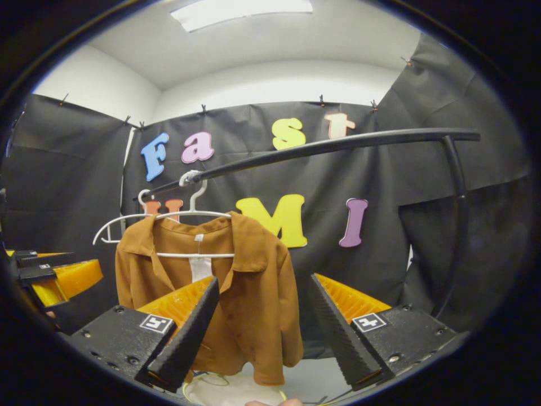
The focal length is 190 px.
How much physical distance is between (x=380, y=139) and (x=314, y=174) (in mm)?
787

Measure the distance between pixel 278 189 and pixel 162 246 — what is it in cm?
69.9

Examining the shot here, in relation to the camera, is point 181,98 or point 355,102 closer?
point 355,102

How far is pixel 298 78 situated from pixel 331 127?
0.991 meters

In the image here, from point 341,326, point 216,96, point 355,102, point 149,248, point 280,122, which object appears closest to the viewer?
point 341,326

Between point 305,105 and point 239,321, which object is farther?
point 305,105

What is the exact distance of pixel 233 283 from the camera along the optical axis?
30.6cm

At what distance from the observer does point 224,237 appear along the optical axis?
342 millimetres

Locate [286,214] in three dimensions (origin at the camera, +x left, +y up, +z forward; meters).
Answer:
(-0.081, -0.065, 0.901)

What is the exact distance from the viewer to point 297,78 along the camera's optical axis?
4.642 feet

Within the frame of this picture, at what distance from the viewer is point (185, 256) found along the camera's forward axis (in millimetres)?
315

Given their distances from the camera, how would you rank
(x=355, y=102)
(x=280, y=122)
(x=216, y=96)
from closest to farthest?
(x=280, y=122)
(x=355, y=102)
(x=216, y=96)

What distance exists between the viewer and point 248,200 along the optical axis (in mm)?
923

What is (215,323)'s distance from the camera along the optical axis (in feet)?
0.905

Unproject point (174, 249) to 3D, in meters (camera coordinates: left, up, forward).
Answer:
(0.192, -0.106, 0.318)

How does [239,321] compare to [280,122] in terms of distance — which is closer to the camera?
[239,321]

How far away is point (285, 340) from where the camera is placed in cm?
28.3

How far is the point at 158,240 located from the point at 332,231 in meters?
0.789

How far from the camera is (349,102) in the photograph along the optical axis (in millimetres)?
1177

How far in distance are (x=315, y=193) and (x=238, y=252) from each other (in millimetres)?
687

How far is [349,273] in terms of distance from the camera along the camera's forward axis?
0.842 metres

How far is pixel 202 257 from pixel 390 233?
97.1cm

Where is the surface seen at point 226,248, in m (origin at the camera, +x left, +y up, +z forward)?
(0.084, -0.101, 0.334)
